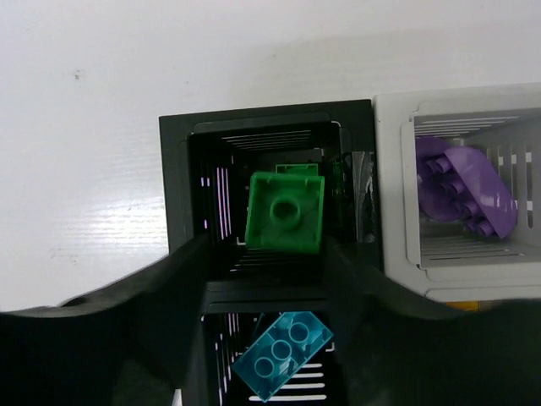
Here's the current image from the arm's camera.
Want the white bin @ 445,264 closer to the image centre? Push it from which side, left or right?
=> Right
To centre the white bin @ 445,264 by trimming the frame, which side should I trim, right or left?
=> Left
